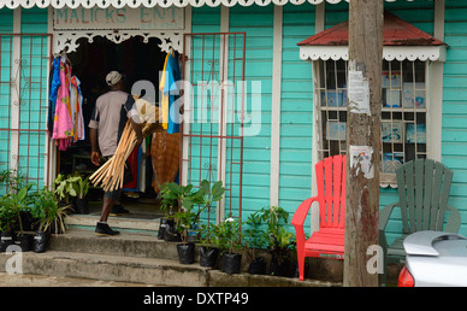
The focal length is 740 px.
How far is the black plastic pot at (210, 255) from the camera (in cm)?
793.8
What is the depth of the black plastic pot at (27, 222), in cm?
886.7
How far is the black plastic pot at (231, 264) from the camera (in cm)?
779.3
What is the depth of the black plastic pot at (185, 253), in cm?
804.7
